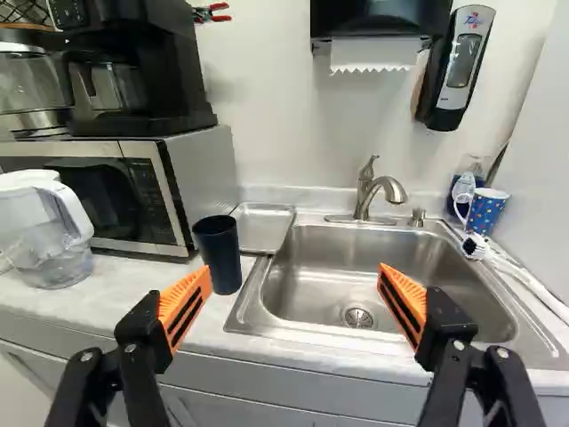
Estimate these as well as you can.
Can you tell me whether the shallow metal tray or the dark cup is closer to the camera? The dark cup
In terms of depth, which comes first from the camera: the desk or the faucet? The desk
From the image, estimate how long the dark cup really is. ~18.2 cm
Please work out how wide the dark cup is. ~7.9 cm
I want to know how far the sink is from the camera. ~81.3 cm
